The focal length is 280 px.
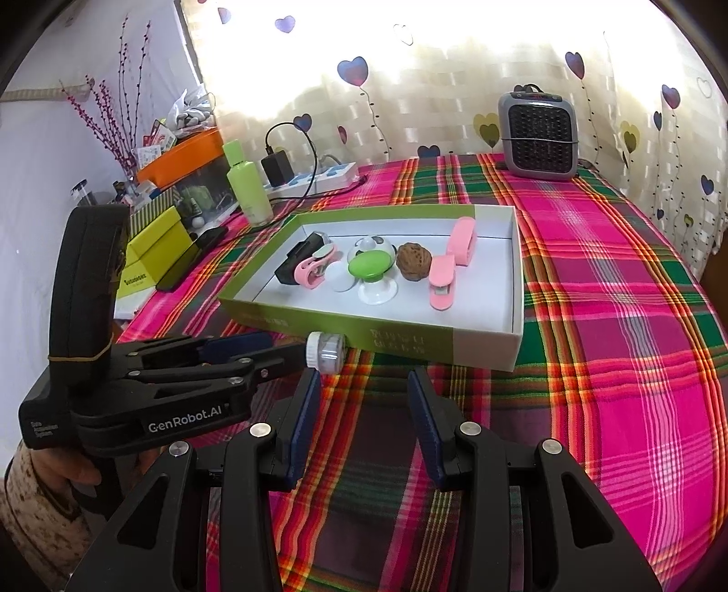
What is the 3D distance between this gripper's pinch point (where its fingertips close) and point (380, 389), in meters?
0.041

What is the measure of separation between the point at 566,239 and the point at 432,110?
399mm

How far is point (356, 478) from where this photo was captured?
130 mm

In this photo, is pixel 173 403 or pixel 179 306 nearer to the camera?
pixel 173 403

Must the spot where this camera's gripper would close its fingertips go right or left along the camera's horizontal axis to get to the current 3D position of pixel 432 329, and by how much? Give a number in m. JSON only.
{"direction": "right", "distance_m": 0.037}

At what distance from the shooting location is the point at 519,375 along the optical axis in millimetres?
143

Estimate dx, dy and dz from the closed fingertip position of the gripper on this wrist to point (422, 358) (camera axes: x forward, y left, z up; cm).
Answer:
(4.1, -3.7, 0.4)

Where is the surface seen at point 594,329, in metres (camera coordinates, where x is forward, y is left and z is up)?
(0.143, -0.161, -0.016)

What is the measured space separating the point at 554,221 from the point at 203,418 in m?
0.337

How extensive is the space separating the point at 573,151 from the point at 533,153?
65mm

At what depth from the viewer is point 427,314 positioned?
199 mm

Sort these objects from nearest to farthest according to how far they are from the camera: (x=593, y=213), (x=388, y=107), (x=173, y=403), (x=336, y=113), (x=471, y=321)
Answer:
(x=173, y=403) < (x=471, y=321) < (x=593, y=213) < (x=388, y=107) < (x=336, y=113)

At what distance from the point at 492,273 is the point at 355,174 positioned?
0.368m

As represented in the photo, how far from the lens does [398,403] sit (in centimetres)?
15.6

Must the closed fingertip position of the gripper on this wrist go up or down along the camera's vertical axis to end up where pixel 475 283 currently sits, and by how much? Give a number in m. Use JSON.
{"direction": "up", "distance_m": 0.054}

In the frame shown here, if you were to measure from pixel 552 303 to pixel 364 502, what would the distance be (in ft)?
0.587

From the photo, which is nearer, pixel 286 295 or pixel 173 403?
pixel 173 403

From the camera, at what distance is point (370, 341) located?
7.01 inches

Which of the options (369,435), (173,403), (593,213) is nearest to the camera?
(173,403)

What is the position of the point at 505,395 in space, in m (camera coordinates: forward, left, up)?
(0.138, -0.082, -0.051)

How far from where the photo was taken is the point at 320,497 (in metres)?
0.124

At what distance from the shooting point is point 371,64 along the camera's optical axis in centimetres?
38.8

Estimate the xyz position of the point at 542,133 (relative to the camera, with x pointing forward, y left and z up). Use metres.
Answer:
(0.269, -0.248, 0.236)

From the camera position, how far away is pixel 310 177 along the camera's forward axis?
1.597 ft

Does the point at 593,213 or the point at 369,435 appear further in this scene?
the point at 593,213

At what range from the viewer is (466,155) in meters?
0.455

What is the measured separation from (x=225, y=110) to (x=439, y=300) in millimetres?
662
